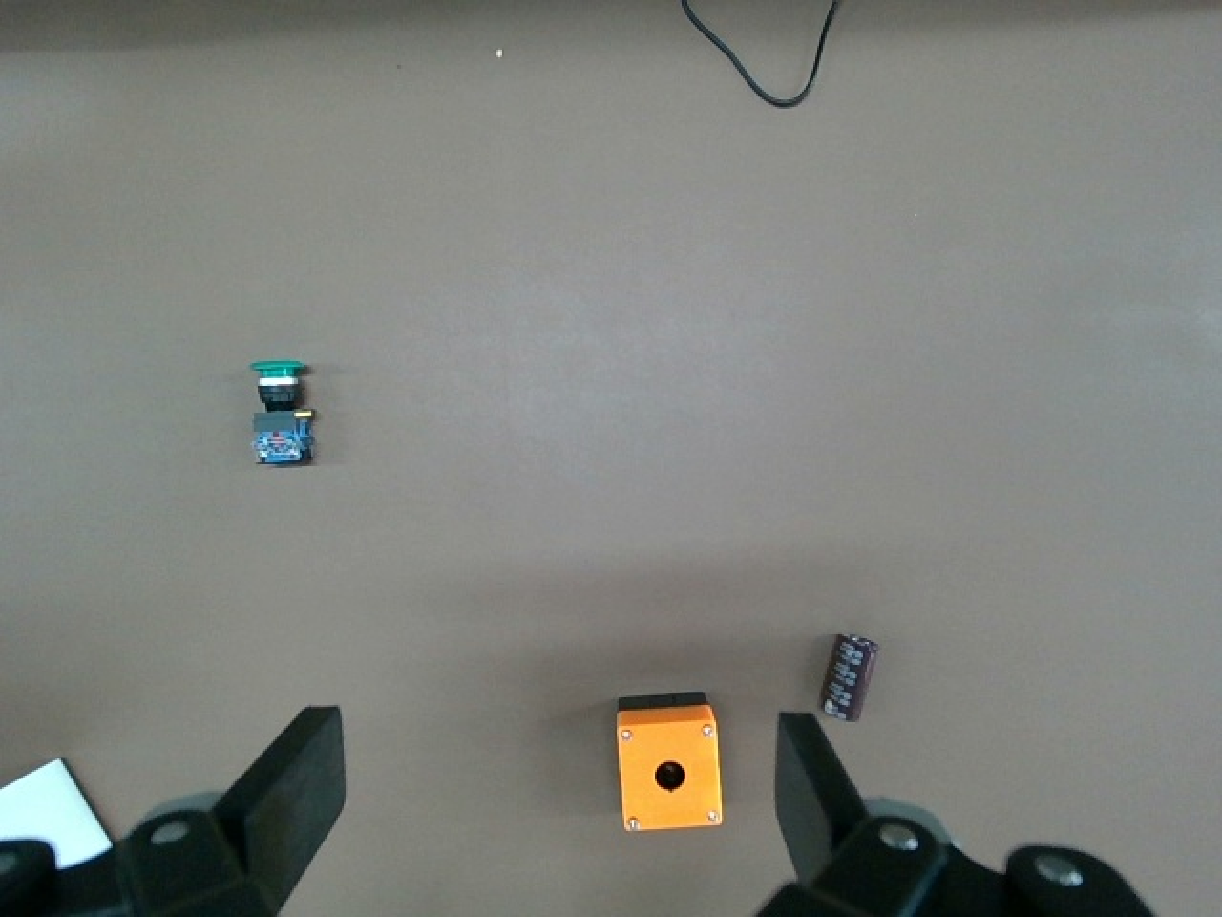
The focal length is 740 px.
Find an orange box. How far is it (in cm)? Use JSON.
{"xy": [663, 730], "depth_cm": 53.5}
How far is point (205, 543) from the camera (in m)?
0.59
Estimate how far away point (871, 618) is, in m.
0.59
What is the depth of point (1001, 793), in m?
0.60
